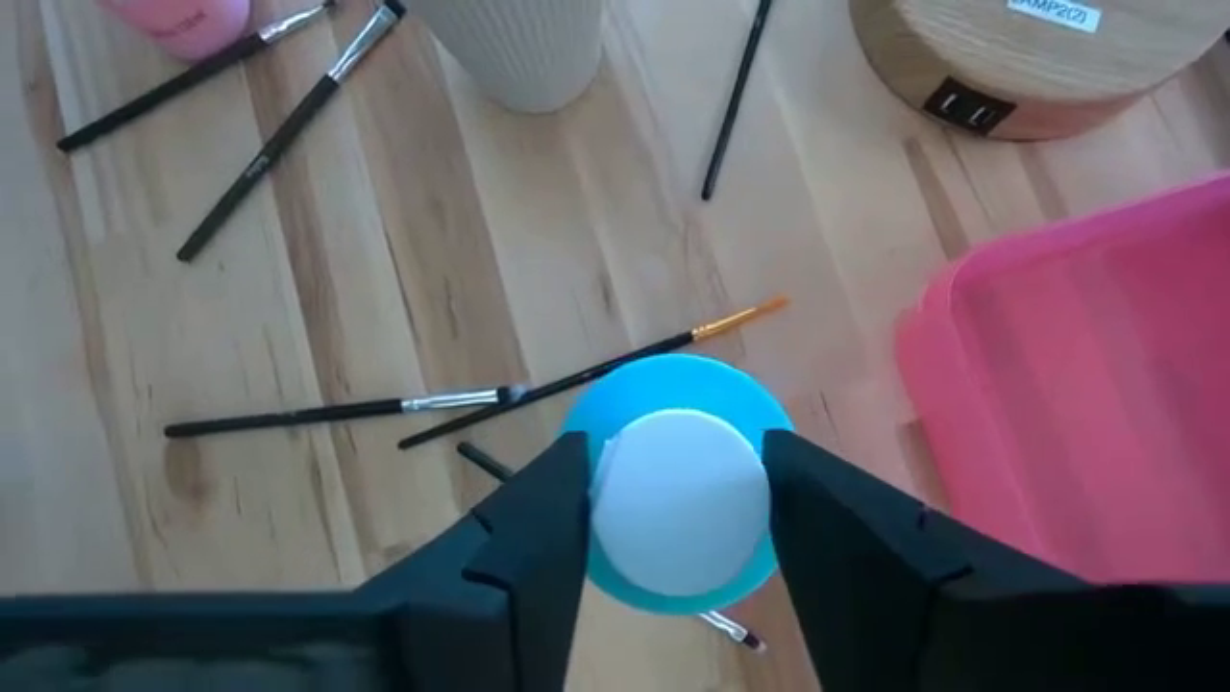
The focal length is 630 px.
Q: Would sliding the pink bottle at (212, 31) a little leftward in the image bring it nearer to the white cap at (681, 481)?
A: No
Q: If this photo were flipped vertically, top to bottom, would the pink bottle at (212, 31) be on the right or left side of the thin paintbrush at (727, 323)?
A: Left
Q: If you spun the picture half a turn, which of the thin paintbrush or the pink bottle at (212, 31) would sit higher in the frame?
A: The thin paintbrush
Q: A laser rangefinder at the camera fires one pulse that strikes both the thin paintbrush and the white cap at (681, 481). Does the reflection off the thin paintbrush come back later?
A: Yes
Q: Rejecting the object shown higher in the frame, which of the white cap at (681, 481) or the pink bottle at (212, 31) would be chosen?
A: The white cap
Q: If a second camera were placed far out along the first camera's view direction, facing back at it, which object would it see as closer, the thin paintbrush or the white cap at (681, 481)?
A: The thin paintbrush
